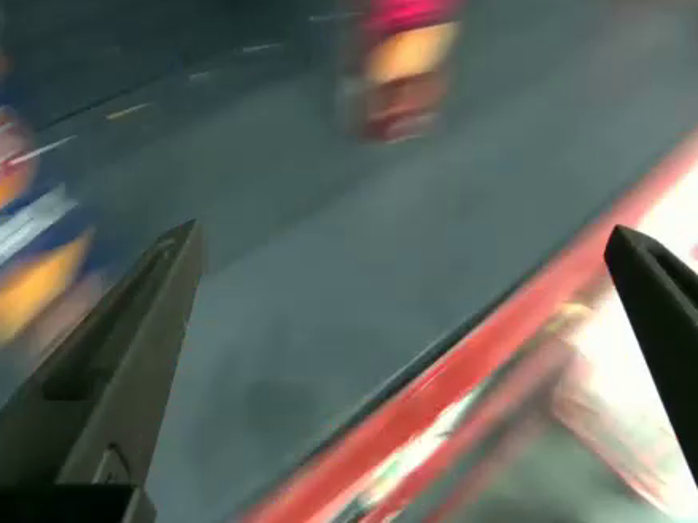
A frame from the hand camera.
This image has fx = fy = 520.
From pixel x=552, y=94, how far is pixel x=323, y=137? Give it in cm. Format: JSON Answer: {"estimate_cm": 21}
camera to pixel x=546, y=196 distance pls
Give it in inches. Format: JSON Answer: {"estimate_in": 16}
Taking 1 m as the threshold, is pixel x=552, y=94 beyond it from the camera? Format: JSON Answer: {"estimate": false}
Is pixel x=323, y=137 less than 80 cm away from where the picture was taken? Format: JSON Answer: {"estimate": true}
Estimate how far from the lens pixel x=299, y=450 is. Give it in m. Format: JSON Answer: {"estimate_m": 0.30}
